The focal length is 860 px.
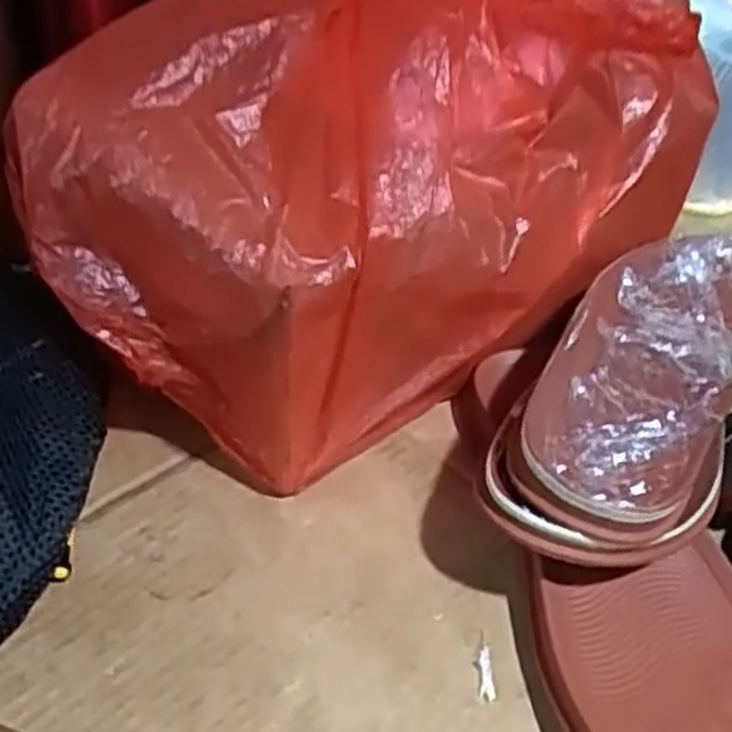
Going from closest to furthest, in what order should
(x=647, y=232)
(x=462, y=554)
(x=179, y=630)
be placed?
(x=179, y=630), (x=462, y=554), (x=647, y=232)

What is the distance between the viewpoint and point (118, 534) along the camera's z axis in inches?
14.99

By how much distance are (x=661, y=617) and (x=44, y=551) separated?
25.5cm

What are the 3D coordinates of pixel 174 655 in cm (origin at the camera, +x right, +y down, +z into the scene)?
(-7.7, 11.7, 33.8)

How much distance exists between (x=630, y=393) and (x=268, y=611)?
18.4cm

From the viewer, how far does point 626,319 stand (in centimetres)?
43.5

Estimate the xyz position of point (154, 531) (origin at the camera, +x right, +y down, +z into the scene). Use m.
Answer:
(-0.096, 0.075, 0.386)

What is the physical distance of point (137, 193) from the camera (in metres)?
0.357

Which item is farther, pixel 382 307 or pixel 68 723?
pixel 382 307

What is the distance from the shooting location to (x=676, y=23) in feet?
1.253

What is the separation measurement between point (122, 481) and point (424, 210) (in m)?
0.189

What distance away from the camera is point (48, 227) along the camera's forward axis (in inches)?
14.84

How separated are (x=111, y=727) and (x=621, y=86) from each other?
0.391m

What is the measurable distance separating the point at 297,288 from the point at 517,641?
0.565 feet

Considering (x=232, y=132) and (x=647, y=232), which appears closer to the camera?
(x=232, y=132)

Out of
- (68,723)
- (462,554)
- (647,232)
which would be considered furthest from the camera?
(647,232)

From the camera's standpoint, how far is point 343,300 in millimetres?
347

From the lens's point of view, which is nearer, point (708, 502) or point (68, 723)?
point (68, 723)

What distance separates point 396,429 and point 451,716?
0.522ft

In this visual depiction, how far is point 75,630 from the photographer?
34.2cm

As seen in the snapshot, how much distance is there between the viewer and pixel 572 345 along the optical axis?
0.407m

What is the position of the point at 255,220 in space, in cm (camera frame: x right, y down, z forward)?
(-4.4, -5.7, 35.5)

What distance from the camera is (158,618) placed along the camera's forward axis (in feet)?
1.148
